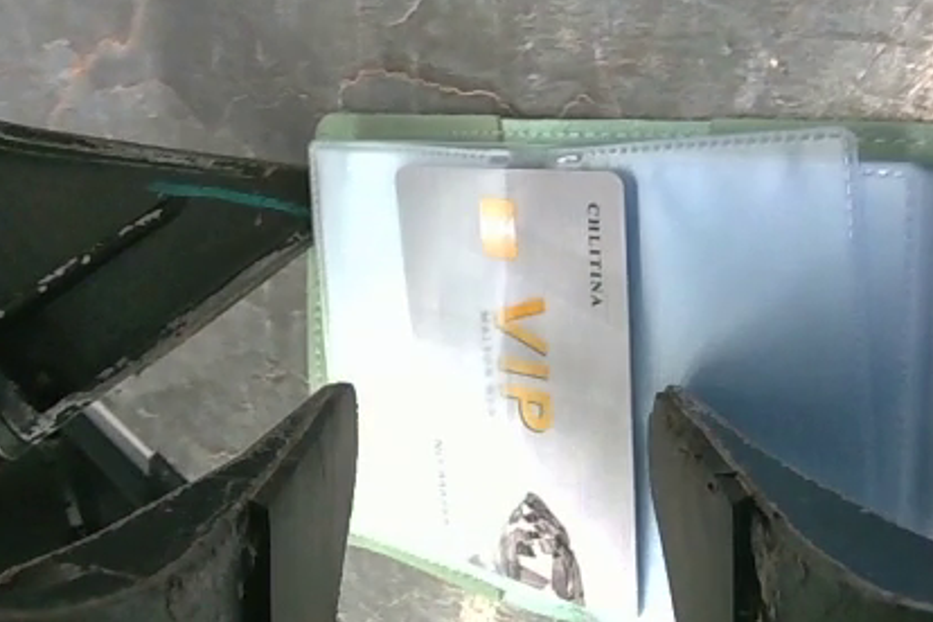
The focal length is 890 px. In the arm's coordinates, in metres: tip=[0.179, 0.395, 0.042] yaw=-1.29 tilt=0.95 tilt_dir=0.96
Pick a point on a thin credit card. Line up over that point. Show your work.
Thin credit card: at (514, 255)
Spot straight below the gripper: (563, 386)
Gap right in the image: about -0.010 m
Gap up in the image: about 0.024 m
Image right, in the arm's axes = (cos(yaw), sin(yaw)) = (cos(-1.29), sin(-1.29)) = (0.277, -0.961)
Image up, in the arm's axes = (-sin(yaw), cos(yaw)) = (0.961, 0.277)
Move = gap right * image right + gap up * image up = -0.010 * (0.277, -0.961) + 0.024 * (0.961, 0.277) = (0.020, 0.016) m
Target = tip + move = (0.179, 0.395) + (0.020, 0.016) = (0.199, 0.411) m
Length of the move = sqrt(0.020^2 + 0.016^2) = 0.026 m
Lined up before the move (within 0.02 m)? 0.026 >= 0.02, so no
